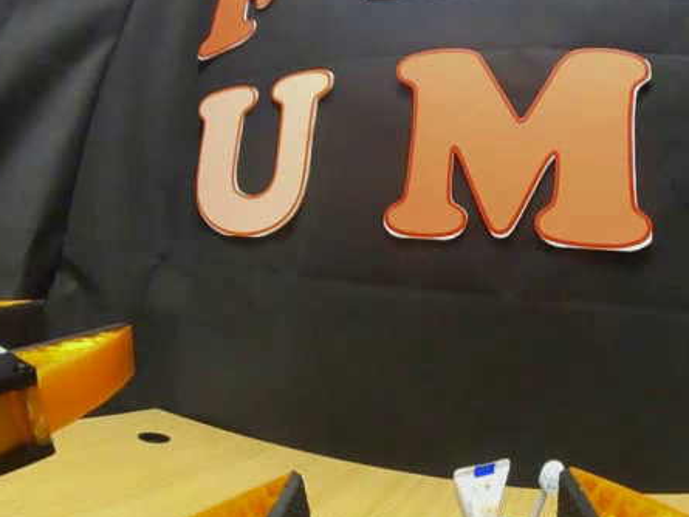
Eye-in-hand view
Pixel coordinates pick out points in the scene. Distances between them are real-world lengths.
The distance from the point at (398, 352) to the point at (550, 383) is 215 millimeters.
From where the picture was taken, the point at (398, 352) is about 679 millimeters away.
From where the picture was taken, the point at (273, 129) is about 787 millimeters away.
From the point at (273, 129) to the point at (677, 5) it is 667 millimeters.
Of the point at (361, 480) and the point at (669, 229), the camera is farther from the point at (361, 480).
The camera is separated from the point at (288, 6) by 805 millimeters.
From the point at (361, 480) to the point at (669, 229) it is 558 millimeters.
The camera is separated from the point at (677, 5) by 500 millimeters.
